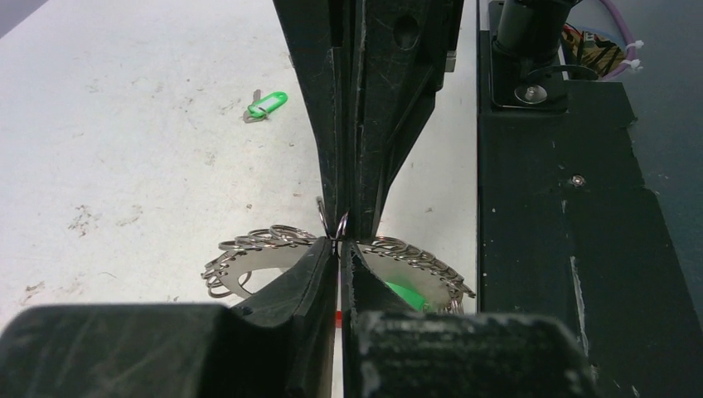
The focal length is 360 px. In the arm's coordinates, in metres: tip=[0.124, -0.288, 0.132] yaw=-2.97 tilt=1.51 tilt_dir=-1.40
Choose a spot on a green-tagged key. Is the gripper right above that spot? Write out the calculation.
Green-tagged key: pixel (274, 99)
Spot straight below the gripper: (337, 244)
Error right in the picture ≈ -0.090 m
Error up in the picture ≈ 0.245 m
Picture right, in the arm's axes = (cos(yaw), sin(yaw)) = (cos(-2.97), sin(-2.97)) = (-0.985, -0.171)
Picture up, in the arm's axes = (-sin(yaw), cos(yaw)) = (0.171, -0.985)
Move = error right × picture right + error up × picture up = -0.090 × (-0.985, -0.171) + 0.245 × (0.171, -0.985) = (0.131, -0.226) m
Goal = tip + move = (0.124, -0.288) + (0.131, -0.226) = (0.255, -0.514) m
Length of the move = √(0.131² + (-0.226)²) = 0.261 m
Lined up (within 0.02 m)? 0.261 ≥ 0.02, so no
